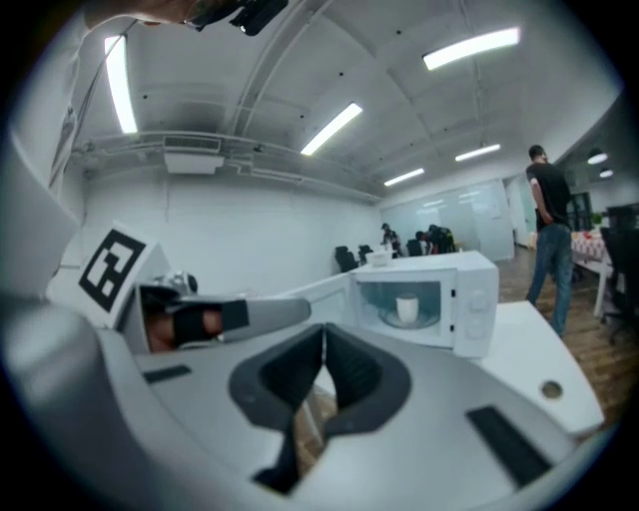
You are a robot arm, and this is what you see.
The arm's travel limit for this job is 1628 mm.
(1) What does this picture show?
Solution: A wide-angle view over a gripper's jaws shows a white microwave on a white table in a bright office-like room, with a person standing to the right.
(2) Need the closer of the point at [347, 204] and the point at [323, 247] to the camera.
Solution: the point at [323, 247]
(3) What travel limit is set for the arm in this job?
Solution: 1628 mm
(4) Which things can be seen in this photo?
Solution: A gripper, a microwave, a white cup, a white table, a black-and-white square marker, ceiling lights and people.
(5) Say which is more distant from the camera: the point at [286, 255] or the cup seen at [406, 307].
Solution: the point at [286, 255]
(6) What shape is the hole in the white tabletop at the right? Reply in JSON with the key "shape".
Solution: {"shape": "round"}
